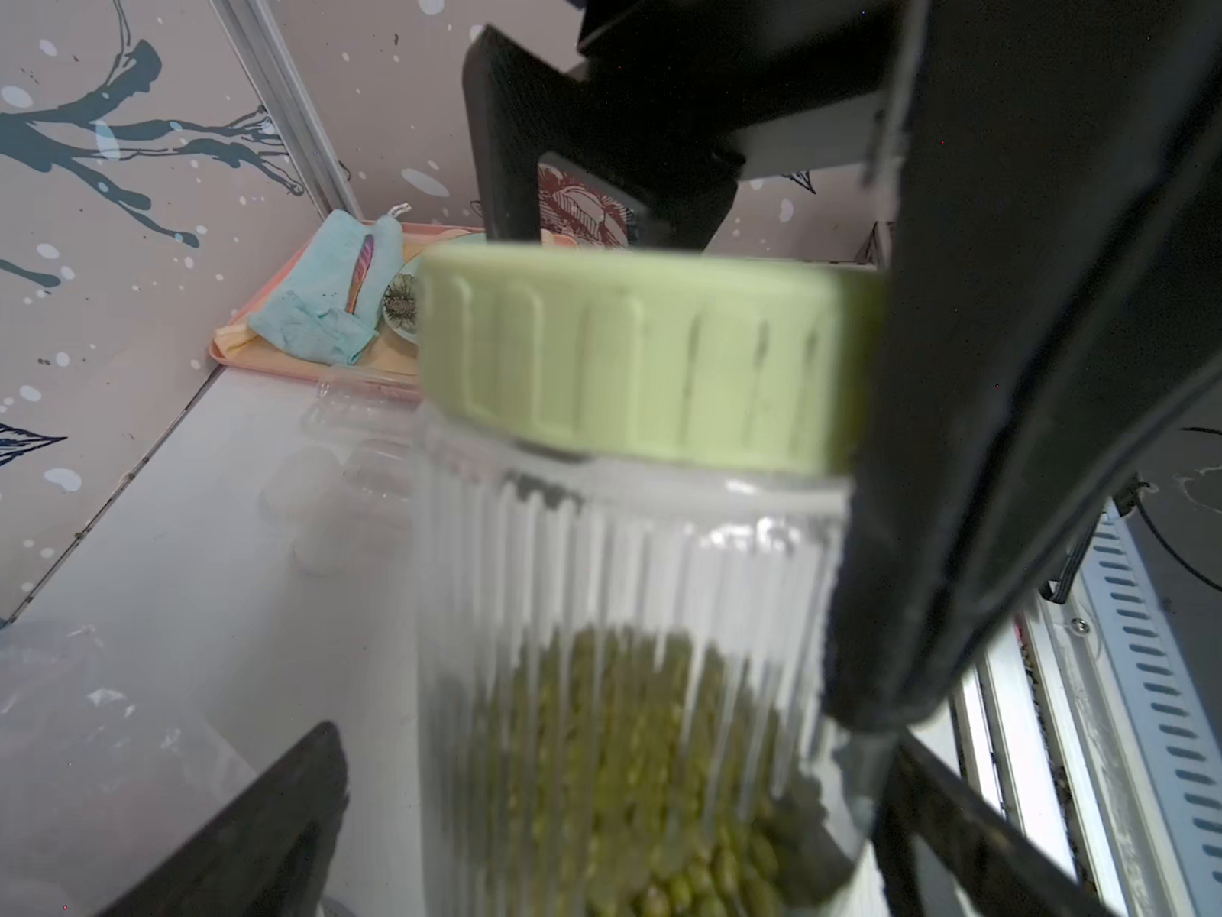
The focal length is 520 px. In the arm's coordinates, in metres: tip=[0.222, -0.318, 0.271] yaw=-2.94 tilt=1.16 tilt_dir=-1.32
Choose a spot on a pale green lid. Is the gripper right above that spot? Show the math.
Pale green lid: pixel (641, 350)
Where the gripper would land: (647, 851)
Error right in the image ≈ 0.014 m
Error up in the image ≈ 0.012 m
Image right, in the arm's axes = (cos(yaw), sin(yaw)) = (cos(-2.94), sin(-2.94)) = (-0.980, -0.200)
Image up, in the arm's axes = (-sin(yaw), cos(yaw)) = (0.200, -0.980)
Move = error right * image right + error up * image up = 0.014 * (-0.980, -0.200) + 0.012 * (0.200, -0.980) = (-0.011, -0.015) m
Goal = tip + move = (0.222, -0.318) + (-0.011, -0.015) = (0.211, -0.333) m
Length of the move = sqrt((-0.011)^2 + (-0.015)^2) = 0.019 m
Lined up (within 0.02 m)? 0.019 < 0.02, so yes
